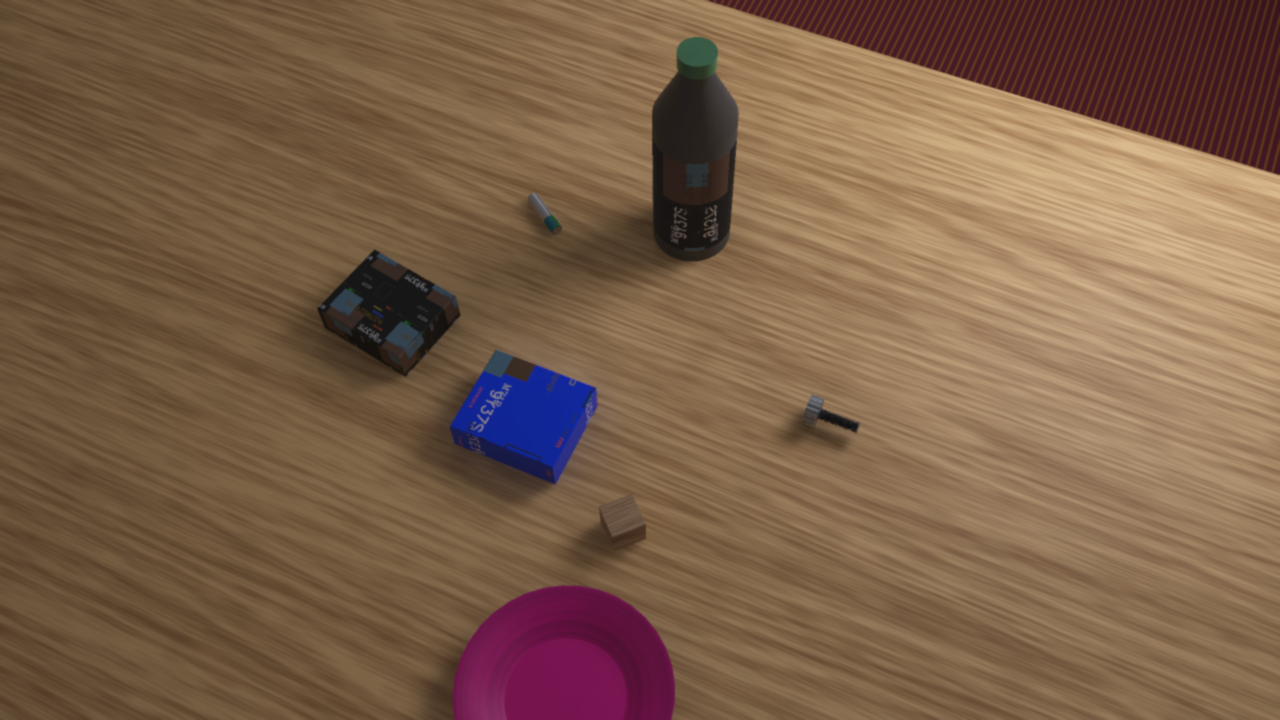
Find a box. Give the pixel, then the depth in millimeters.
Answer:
[524, 416], 945 millimeters

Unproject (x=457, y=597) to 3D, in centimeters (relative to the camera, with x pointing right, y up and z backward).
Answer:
(-13.2, -17.2, -90.0)

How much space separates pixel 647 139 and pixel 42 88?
1.894 ft

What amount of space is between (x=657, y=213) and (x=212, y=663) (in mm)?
486

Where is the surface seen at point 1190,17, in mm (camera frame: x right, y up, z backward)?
(1120, 697, -2524)

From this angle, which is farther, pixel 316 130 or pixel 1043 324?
pixel 316 130

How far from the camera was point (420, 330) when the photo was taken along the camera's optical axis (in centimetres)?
98.7

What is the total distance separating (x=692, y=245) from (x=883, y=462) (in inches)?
9.48

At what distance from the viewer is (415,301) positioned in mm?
1002

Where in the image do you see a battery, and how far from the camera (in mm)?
(544, 213), 1073 mm

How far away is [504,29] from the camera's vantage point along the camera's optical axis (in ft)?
3.96

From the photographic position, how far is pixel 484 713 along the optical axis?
2.767ft

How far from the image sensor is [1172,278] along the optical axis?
3.409 ft

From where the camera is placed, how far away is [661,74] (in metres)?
1.17

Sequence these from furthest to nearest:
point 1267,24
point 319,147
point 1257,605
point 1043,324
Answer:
point 1267,24, point 319,147, point 1043,324, point 1257,605

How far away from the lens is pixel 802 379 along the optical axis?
99.2 centimetres

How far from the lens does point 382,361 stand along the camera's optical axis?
1.00 m

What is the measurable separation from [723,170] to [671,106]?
0.240ft

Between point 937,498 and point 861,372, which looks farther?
point 861,372
